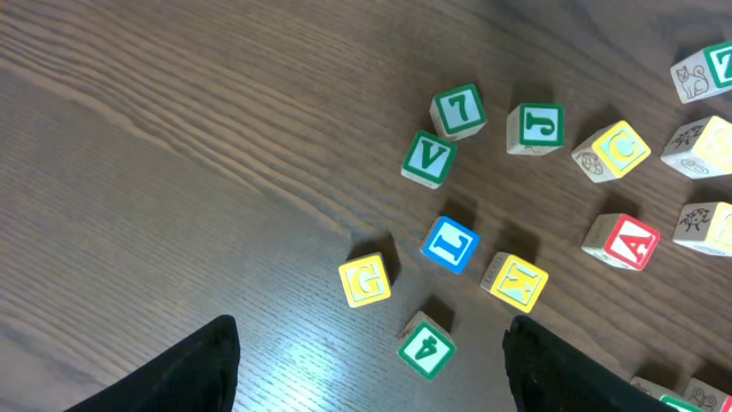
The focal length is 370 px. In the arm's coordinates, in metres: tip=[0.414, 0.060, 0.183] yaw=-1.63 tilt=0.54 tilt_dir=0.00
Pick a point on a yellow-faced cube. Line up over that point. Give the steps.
Yellow-faced cube: pixel (364, 279)
Where the gripper would land: (375, 275)
Offset right in the image ≈ -0.008 m
Offset up in the image ≈ -0.003 m
Image right, in the arm's axes = (cos(yaw), sin(yaw)) = (cos(-1.63), sin(-1.63)) = (-0.059, -0.998)
Image up, in the arm's axes = (-sin(yaw), cos(yaw)) = (0.998, -0.059)
Move = offset right × image right + offset up × image up = -0.008 × (-0.059, -0.998) + (-0.003) × (0.998, -0.059) = (-0.003, 0.008) m
New position = tip + move = (0.414, 0.060) + (-0.003, 0.008) = (0.411, 0.068) m
Length of the move = √((-0.003)² + 0.008²) = 0.009 m
Lined up before the move (within 0.02 m)? 0.009 < 0.02, so yes
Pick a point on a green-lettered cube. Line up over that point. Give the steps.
Green-lettered cube: pixel (534, 124)
Where the gripper would land: (375, 275)
Offset right in the image ≈ 0.109 m
Offset up in the image ≈ 0.104 m
Image right, in the arm's axes = (cos(yaw), sin(yaw)) = (cos(-1.63), sin(-1.63)) = (-0.059, -0.998)
Image up, in the arm's axes = (-sin(yaw), cos(yaw)) = (0.998, -0.059)
Move = offset right × image right + offset up × image up = 0.109 × (-0.059, -0.998) + 0.104 × (0.998, -0.059) = (0.097, -0.115) m
New position = tip + move = (0.414, 0.060) + (0.097, -0.115) = (0.511, -0.055) m
Length of the move = √(0.097² + (-0.115)²) = 0.150 m
Lined up before the move (within 0.02 m)? 0.150 ≥ 0.02, so no
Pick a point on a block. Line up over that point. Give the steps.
Block: pixel (613, 150)
Where the gripper would land: (375, 275)
Offset right in the image ≈ 0.161 m
Offset up in the image ≈ 0.086 m
Image right, in the arm's axes = (cos(yaw), sin(yaw)) = (cos(-1.63), sin(-1.63)) = (-0.059, -0.998)
Image up, in the arm's axes = (-sin(yaw), cos(yaw)) = (0.998, -0.059)
Move = offset right × image right + offset up × image up = 0.161 × (-0.059, -0.998) + 0.086 × (0.998, -0.059) = (0.076, -0.166) m
New position = tip + move = (0.414, 0.060) + (0.076, -0.166) = (0.490, -0.106) m
Length of the move = √(0.076² + (-0.166)²) = 0.183 m
Lined up before the move (within 0.02 m)? 0.183 ≥ 0.02, so no
